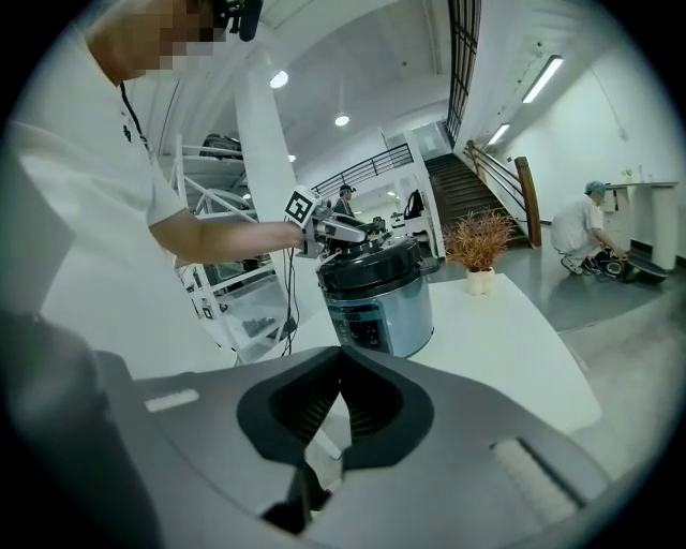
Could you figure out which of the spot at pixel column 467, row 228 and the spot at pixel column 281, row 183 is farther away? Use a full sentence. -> Depth comparison of the spot at pixel column 467, row 228 and the spot at pixel column 281, row 183: the farther is the spot at pixel column 281, row 183.
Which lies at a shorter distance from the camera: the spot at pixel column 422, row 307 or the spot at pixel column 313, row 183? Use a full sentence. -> Of the two, the spot at pixel column 422, row 307 and the spot at pixel column 313, row 183, the one nearest the camera is the spot at pixel column 422, row 307.
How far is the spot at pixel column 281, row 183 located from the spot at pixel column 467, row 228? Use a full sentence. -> The actual distance between the spot at pixel column 281, row 183 and the spot at pixel column 467, row 228 is close to 108.7 centimetres.
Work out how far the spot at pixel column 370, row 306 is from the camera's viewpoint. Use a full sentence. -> Looking through the camera, the spot at pixel column 370, row 306 is about 26.9 centimetres away.
